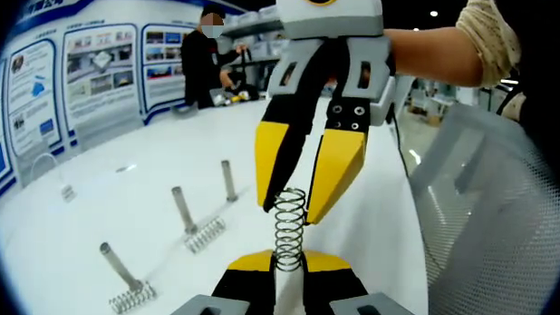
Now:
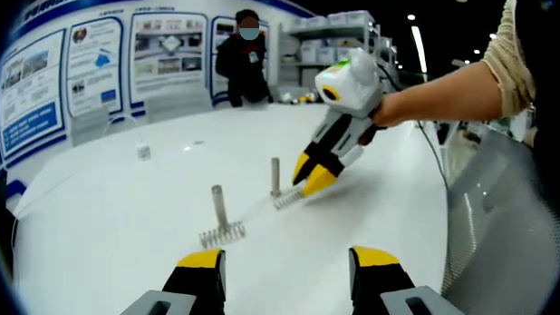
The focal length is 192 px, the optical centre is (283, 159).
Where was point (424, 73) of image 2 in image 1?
hidden
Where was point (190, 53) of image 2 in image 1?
[121, 67]
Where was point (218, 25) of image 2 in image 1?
[148, 34]
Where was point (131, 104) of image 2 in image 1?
[69, 132]
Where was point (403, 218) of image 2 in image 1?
[361, 234]
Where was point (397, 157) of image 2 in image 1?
hidden
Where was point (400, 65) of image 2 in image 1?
hidden
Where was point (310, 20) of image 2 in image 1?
[241, 17]
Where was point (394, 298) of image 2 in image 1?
on the gripper
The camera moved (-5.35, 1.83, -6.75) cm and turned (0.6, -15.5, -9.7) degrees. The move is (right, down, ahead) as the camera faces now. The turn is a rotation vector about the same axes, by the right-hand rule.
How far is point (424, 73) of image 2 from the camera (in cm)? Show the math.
Same point in image 1: hidden, so can't triangulate
Depth by eye ≈ 305.9 cm
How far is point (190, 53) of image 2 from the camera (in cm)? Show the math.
Same point in image 1: (121, 67)
Lens distortion: too large to triangulate
Depth by eye ≈ 179.9 cm
